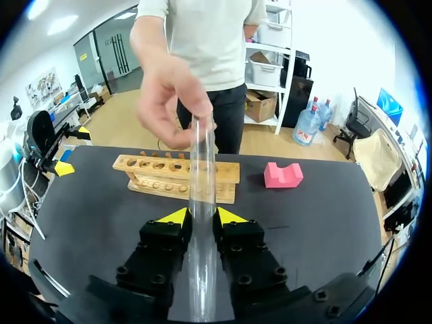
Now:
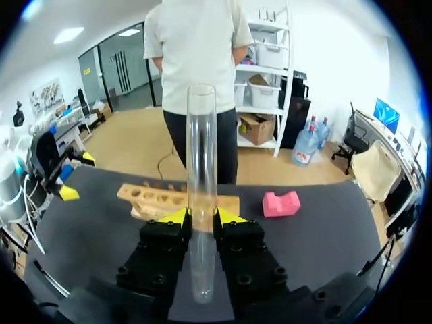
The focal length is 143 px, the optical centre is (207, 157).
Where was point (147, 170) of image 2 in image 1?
[146, 145]
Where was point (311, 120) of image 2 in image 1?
[313, 101]
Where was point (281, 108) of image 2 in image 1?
[283, 86]
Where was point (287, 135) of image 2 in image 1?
[289, 113]
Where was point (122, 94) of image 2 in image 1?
[120, 76]
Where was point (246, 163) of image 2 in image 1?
[247, 138]
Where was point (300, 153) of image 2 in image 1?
[301, 132]
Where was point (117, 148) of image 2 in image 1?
[116, 128]
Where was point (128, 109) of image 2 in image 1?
[127, 89]
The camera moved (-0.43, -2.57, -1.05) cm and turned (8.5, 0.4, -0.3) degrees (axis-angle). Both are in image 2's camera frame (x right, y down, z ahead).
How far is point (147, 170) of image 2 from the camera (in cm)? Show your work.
In image 1: (146, 145)
Lens distortion: small
Without the rotation = (146, 145) rotated by (-8.5, -0.4, 0.3) degrees = (145, 166)
Disparity in y = 166 - 170 = -4 px, too small to triangulate
Depth ~ 153.5 cm
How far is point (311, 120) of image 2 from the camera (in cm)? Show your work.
In image 1: (313, 101)
Lens distortion: too large to triangulate
Depth ~ 146.2 cm
